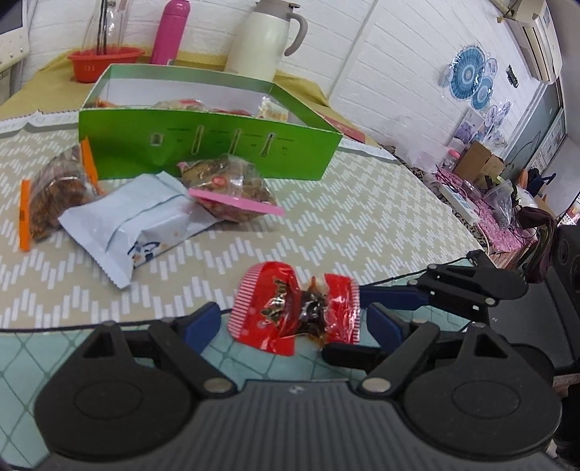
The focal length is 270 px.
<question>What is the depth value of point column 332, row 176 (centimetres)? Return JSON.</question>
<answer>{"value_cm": 36.9}</answer>
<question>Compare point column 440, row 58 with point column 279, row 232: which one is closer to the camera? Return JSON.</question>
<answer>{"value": "point column 279, row 232"}</answer>
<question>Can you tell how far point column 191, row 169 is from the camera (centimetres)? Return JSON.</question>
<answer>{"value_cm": 20.3}</answer>
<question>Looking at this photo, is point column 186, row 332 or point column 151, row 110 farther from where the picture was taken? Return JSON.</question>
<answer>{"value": "point column 151, row 110"}</answer>
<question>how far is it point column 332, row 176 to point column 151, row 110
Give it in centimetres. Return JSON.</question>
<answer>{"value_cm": 25.5}</answer>
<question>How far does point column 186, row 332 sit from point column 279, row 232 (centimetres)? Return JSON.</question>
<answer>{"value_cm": 15.1}</answer>
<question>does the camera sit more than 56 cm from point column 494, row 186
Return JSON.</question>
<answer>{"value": true}</answer>
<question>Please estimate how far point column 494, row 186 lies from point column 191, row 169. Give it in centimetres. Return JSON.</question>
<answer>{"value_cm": 161.8}</answer>
